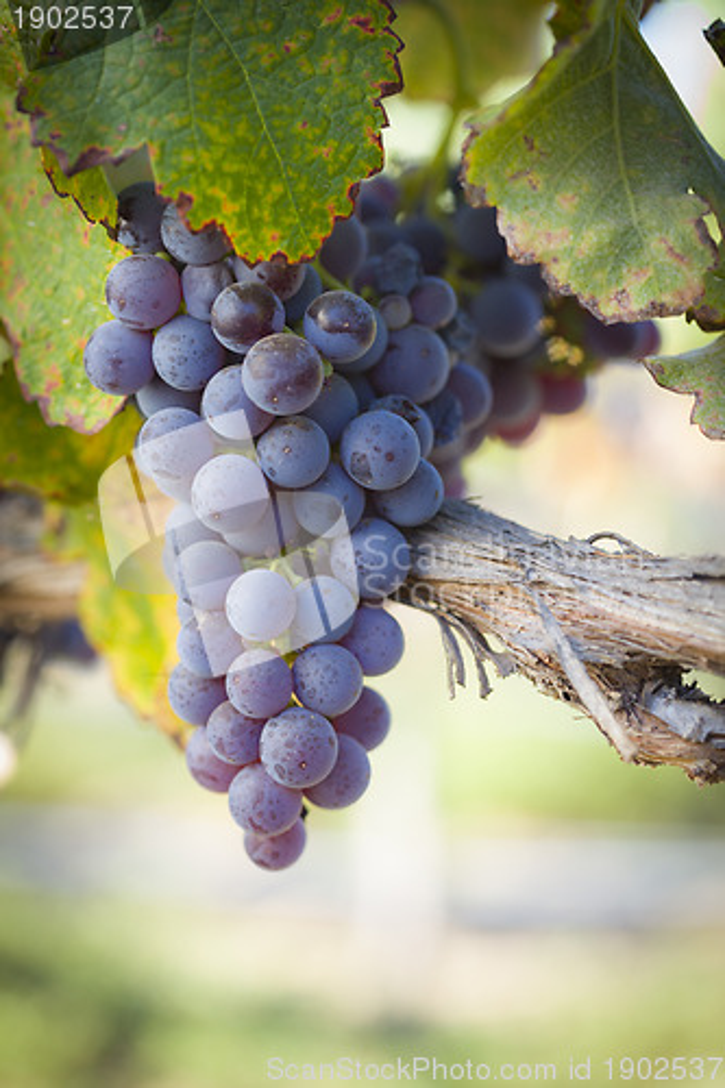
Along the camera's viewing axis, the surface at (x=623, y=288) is 24.4cm out.
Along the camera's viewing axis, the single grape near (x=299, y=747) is 24.2cm out.
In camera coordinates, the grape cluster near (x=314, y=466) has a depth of 24.1cm.
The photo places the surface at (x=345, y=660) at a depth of 24.8cm.
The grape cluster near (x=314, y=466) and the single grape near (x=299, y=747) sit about 4.7cm from each other.
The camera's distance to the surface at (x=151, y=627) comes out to 33.1cm.
